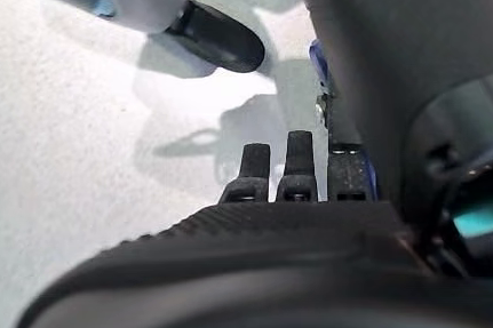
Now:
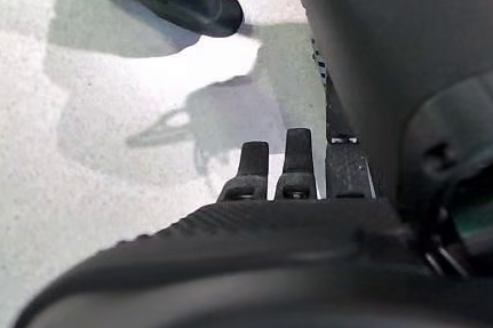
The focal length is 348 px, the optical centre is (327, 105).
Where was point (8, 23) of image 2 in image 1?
[56, 53]
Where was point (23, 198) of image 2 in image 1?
[55, 212]
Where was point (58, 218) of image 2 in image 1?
[85, 233]
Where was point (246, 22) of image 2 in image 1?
[267, 57]
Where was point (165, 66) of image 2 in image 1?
[191, 96]
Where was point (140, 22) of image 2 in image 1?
[172, 55]
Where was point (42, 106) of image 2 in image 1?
[80, 128]
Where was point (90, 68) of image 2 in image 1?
[125, 95]
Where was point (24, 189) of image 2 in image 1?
[57, 203]
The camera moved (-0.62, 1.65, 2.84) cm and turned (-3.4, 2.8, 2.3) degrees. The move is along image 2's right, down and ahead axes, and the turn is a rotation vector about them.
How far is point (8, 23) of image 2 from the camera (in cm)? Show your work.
In image 1: (56, 53)
Lens distortion: small
Without the rotation = (56, 53) rotated by (3.4, -2.8, -2.3) degrees = (22, 41)
Parallax in y = 41 - 23 = 18 px
Pixels from centre = 41 - 105 = -64 px
Depth = (focal length * move down - pixels from centre * move ahead) / parallax = (348 * 1.65 - (-64) * 2.84) / 18 = (574.2 - (-181.76)) / 18 = 755.96 / 18 = 42.0 cm
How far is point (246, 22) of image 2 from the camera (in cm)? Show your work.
In image 1: (267, 57)
Lens distortion: small
Without the rotation = (267, 57) rotated by (3.4, -2.8, -2.3) degrees = (246, 38)
Parallax in y = 38 - 22 = 16 px
Pixels from centre = 38 - 105 = -67 px
Depth = (focal length * move down - pixels from centre * move ahead) / parallax = (348 * 1.65 - (-67) * 2.84) / 16 = (574.2 - (-190.28)) / 16 = 764.48 / 16 = 47.8 cm
